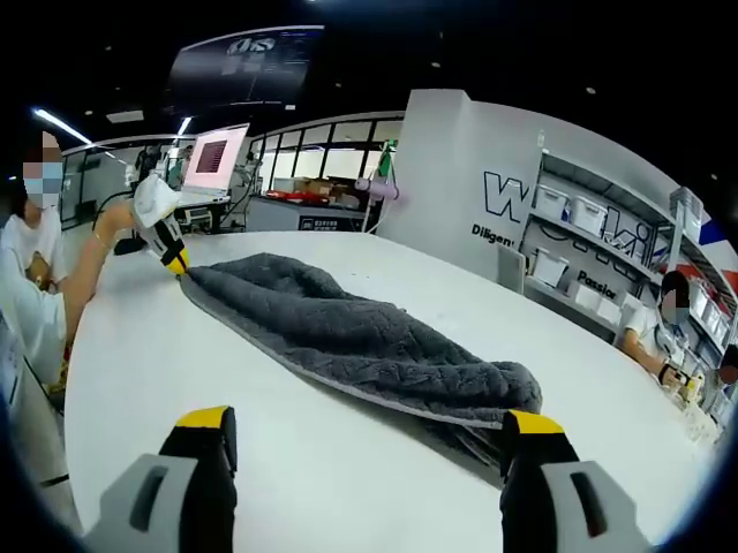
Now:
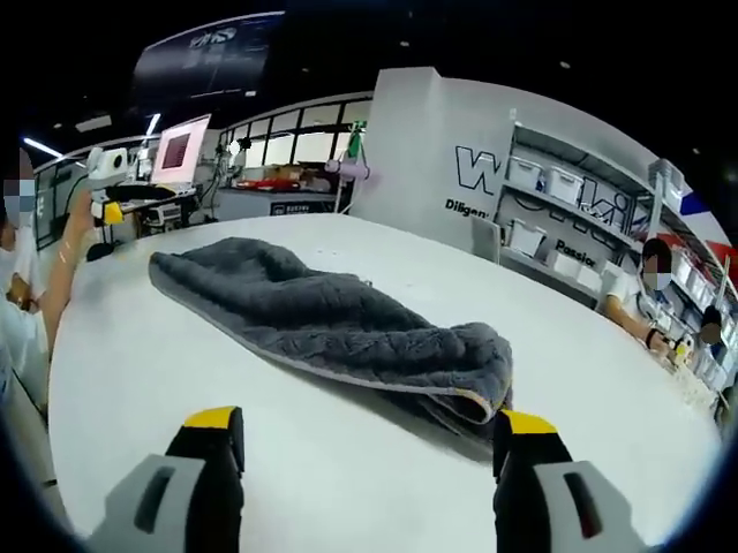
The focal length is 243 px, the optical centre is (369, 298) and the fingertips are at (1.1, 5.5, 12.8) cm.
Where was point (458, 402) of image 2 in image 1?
[491, 434]
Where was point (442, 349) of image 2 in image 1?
[488, 387]
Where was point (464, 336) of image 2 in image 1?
[508, 378]
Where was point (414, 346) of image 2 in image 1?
[464, 383]
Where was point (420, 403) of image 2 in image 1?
[455, 434]
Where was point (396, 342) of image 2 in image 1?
[448, 379]
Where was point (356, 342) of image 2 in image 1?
[412, 376]
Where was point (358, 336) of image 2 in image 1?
[411, 370]
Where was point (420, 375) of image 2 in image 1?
[466, 408]
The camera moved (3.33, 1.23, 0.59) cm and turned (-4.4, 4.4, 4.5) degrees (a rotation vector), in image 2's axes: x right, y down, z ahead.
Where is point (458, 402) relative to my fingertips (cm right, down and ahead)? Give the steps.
Match in image 1: (491, 434)
Lens distortion: too large to triangulate
Depth by eye ≈ 17.6 cm
Right of the camera ≈ 7.2 cm
Down from the camera ≈ 8.5 cm
From the fingertips = (right, down, depth) - fingertips = (7.2, 8.5, 17.6) - (1.1, 5.5, 12.8) = (6.1, 3.0, 4.8) cm
Between the fingers? no
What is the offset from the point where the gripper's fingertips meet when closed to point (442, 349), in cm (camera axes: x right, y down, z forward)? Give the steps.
Match in image 1: (488, 387)
Lens distortion: too large to triangulate
Depth by eye ≈ 18.3 cm
Right of the camera ≈ 5.7 cm
Down from the camera ≈ 4.1 cm
From the fingertips = (right, down, depth) - fingertips = (5.7, 4.1, 18.3) - (1.1, 5.5, 12.8) = (4.6, -1.4, 5.5) cm
Between the fingers? no
